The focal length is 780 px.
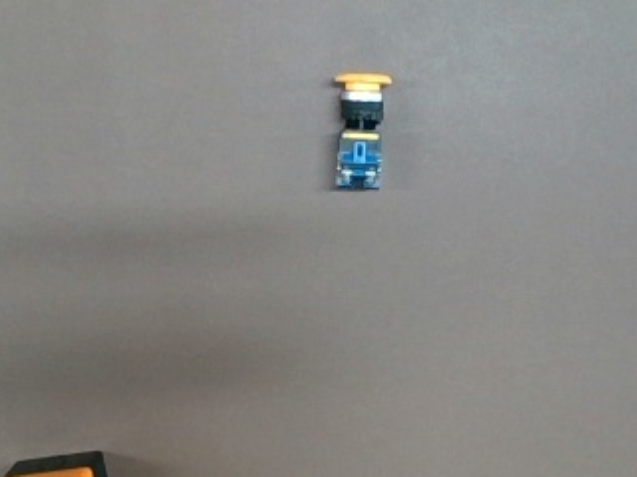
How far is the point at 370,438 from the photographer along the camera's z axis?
58.4 centimetres

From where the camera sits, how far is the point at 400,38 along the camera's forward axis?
1.775ft

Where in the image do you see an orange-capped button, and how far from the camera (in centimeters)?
(358,130), 51.9 centimeters

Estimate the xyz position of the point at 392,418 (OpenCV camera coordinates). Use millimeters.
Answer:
(56, 136, 581)

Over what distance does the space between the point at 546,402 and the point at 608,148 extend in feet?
0.626

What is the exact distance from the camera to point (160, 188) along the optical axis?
55.7cm

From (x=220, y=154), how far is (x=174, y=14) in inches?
3.96

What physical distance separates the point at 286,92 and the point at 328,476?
0.290 metres

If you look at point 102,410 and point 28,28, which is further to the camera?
point 102,410

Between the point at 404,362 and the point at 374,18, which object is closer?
the point at 374,18

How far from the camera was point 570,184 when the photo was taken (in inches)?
21.85

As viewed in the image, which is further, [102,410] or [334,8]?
[102,410]

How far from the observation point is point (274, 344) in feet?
1.880

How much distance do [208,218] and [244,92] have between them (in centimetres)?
9.3

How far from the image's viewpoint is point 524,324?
0.570m

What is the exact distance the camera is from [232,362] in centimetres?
57.5

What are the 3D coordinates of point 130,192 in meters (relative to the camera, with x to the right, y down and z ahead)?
(-0.136, -0.033, 0.558)

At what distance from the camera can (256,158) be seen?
55.4cm
